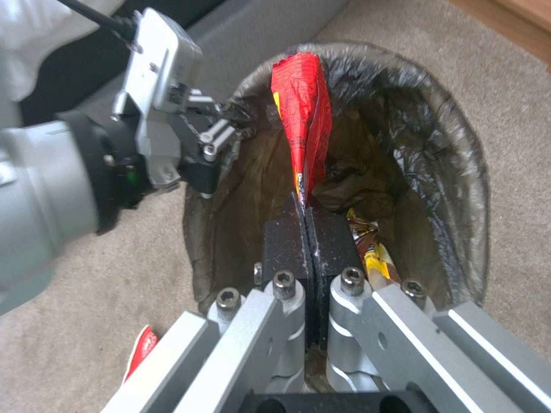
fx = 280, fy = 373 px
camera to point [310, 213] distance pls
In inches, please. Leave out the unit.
5.0
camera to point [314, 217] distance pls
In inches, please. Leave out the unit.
4.9
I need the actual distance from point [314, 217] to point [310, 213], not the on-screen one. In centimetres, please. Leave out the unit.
0.3
